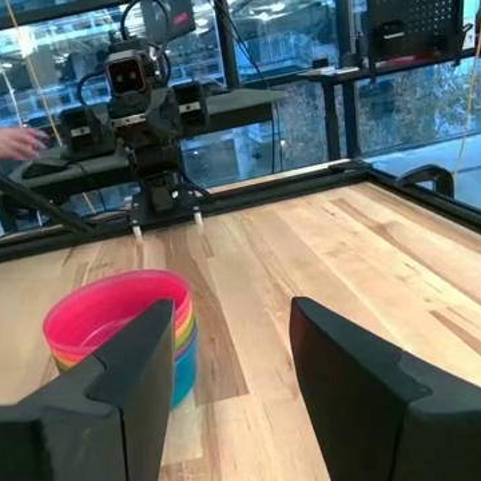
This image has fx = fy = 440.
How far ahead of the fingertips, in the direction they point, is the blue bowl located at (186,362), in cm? The forward distance from the fingertips along the tool axis to the blue bowl located at (186,362) is 18.5 centimetres.
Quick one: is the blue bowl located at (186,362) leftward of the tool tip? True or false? true
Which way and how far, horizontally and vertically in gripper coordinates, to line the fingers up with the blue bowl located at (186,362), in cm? To line the gripper up with the blue bowl located at (186,362) in its own frame, it should move 1.9 centimetres left and 14.8 centimetres down.
